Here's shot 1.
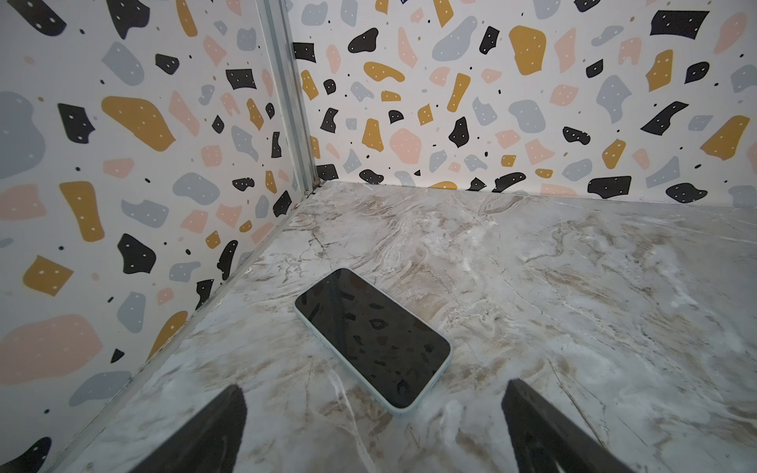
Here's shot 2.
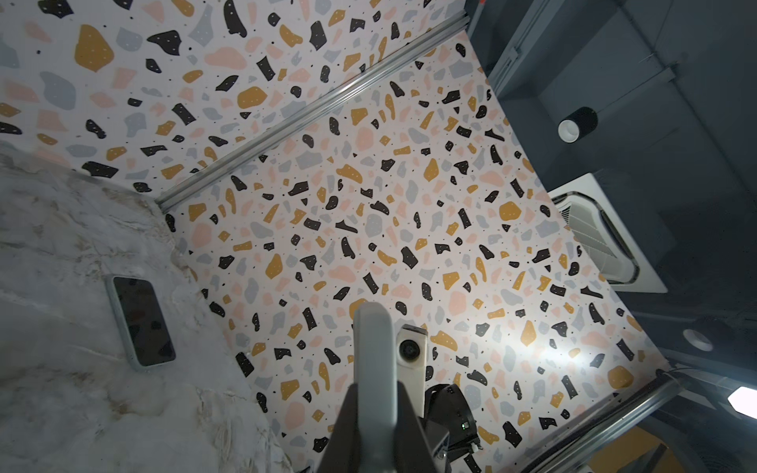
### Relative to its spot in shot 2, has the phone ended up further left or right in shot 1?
Right.

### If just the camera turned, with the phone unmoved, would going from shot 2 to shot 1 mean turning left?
Yes.

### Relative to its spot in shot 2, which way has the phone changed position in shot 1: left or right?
Right.

